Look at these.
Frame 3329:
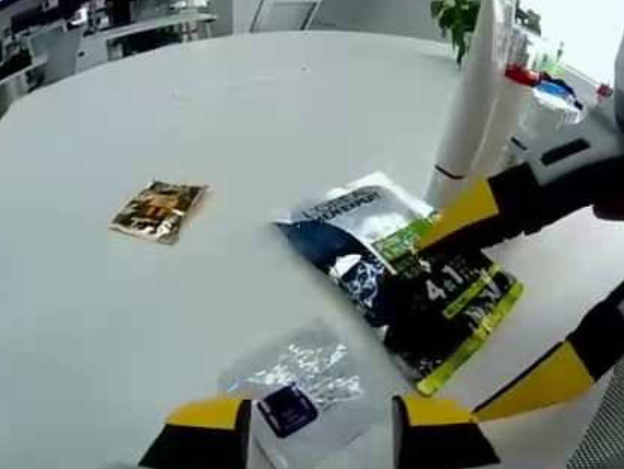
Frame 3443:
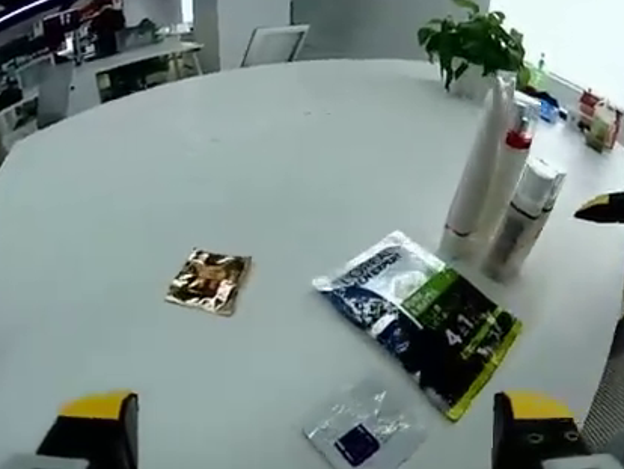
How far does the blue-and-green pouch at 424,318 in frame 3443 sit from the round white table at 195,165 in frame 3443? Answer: 36.5 cm.
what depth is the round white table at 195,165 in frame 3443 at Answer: 43.3 cm.
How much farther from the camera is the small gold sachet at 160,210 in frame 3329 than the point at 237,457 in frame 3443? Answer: 7.4 cm.
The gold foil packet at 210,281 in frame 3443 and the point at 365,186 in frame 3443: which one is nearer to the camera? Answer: The gold foil packet at 210,281 in frame 3443.
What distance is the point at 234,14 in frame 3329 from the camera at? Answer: 216.4 cm.
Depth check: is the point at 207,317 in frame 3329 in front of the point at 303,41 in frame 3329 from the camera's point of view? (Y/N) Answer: Y.
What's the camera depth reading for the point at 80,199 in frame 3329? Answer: 24.2 cm.
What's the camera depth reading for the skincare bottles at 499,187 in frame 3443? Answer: 26.1 cm.
